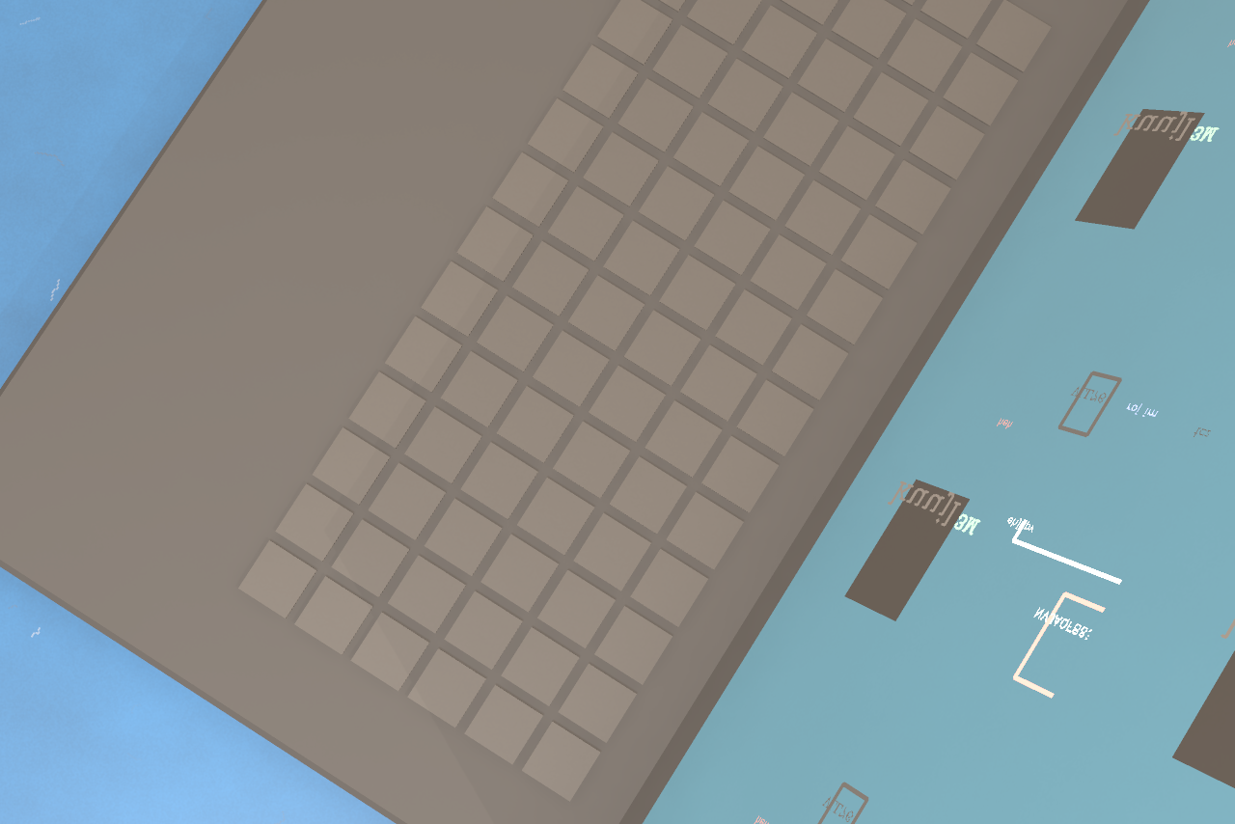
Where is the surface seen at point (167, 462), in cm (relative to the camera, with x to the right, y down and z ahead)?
(-12.8, 1.4, 51.7)

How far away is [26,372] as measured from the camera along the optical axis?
520mm

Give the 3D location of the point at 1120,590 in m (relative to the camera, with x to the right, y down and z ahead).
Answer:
(0.115, 0.041, 0.413)

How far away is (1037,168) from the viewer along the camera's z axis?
521 millimetres

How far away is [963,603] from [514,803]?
142 mm

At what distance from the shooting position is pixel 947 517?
469mm

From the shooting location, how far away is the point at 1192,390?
0.43 meters

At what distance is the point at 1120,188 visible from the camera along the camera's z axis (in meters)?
0.49

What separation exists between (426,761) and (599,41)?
213 mm

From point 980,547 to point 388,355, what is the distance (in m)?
0.18

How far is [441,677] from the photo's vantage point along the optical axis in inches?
20.01

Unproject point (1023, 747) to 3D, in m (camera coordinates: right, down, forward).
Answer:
(0.092, 0.076, 0.410)

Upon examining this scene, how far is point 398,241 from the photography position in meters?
0.52

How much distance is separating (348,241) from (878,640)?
190mm

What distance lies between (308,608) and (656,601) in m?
0.10

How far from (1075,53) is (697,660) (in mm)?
208

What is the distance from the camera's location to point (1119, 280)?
1.538 ft

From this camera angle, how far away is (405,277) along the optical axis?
52.3 centimetres
